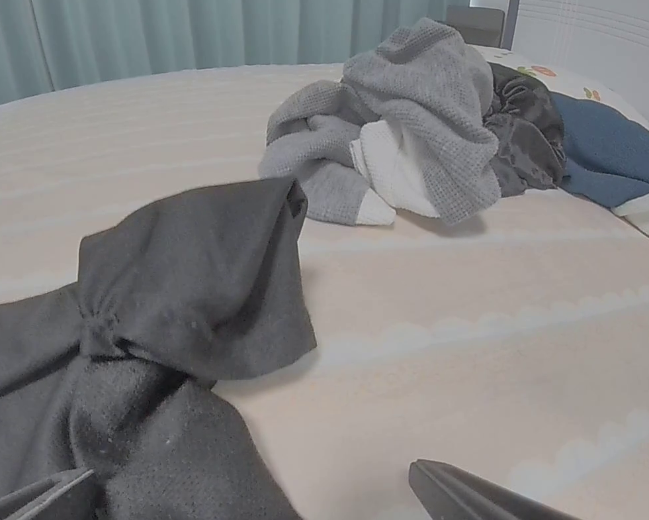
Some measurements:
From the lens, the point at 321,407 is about 12.7 centimeters away.
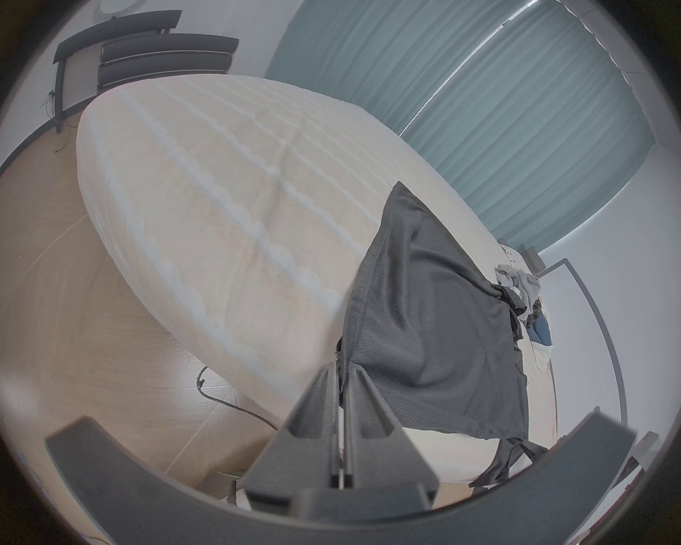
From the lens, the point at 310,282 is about 14.9 centimeters away.
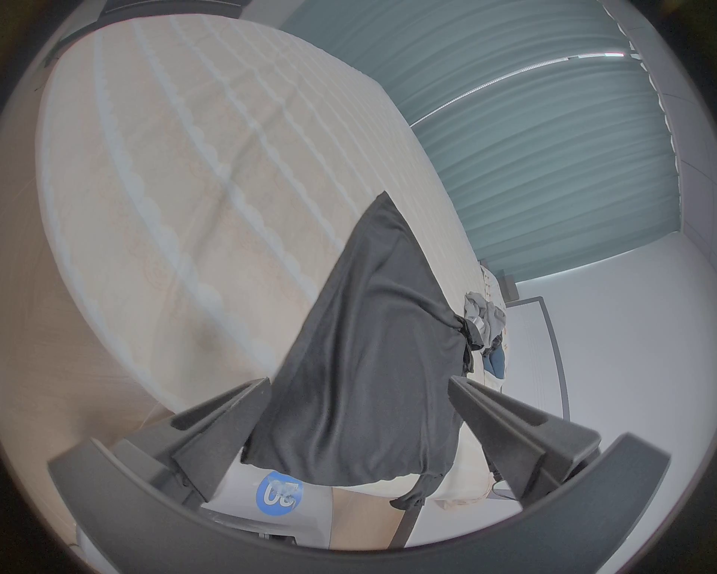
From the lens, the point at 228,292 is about 13.1 centimeters away.
